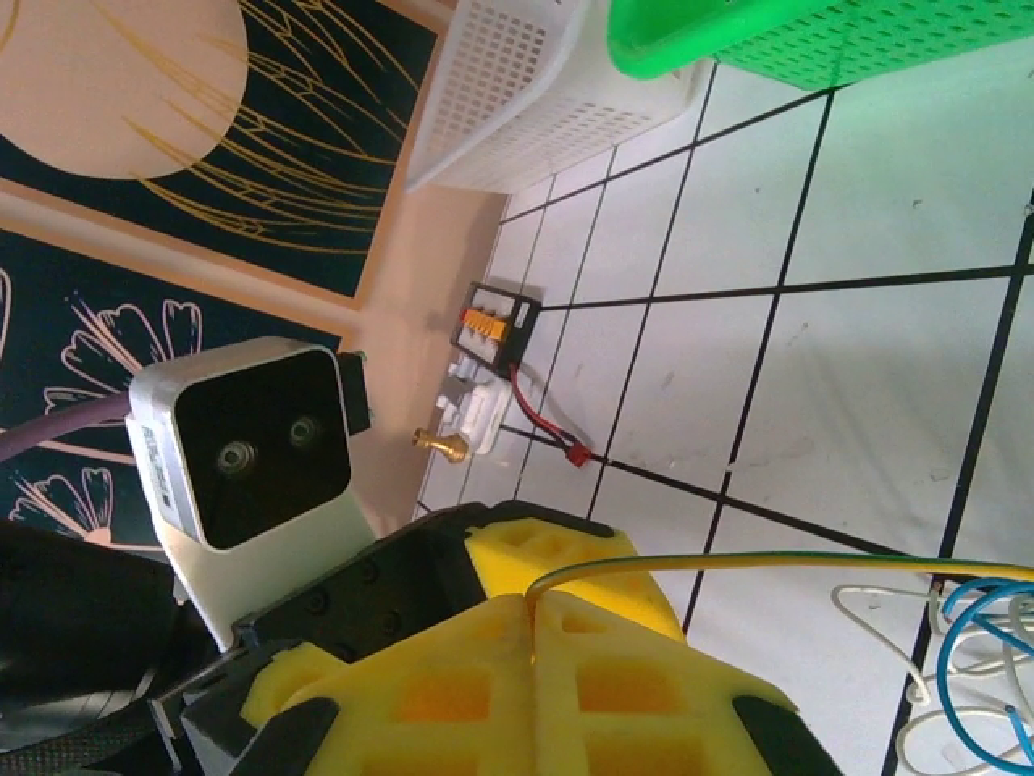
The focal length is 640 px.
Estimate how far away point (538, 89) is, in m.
0.354
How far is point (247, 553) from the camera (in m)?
0.154
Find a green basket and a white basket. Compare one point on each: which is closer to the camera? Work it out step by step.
Green basket: at (813, 44), depth ≈ 24.3 cm
White basket: at (529, 97), depth ≈ 36.5 cm
Depths: 24.3 < 36.5
Closer to the camera: green basket
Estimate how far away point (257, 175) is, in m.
0.642
